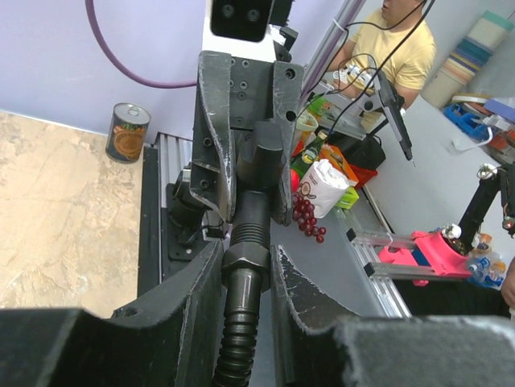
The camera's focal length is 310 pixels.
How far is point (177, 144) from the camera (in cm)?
82.7
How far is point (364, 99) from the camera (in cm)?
82.1
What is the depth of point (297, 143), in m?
0.960
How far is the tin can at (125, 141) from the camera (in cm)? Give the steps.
Actual span ≈ 12.3 cm
Edge pixels: (122, 161), (133, 105)
Span in pixels = sqrt((133 - 122)^2 + (161 - 105)^2) = 57 px
Depth = focal length * actual span / span in pixels = 310 * 12.3 / 57 = 66.9 cm
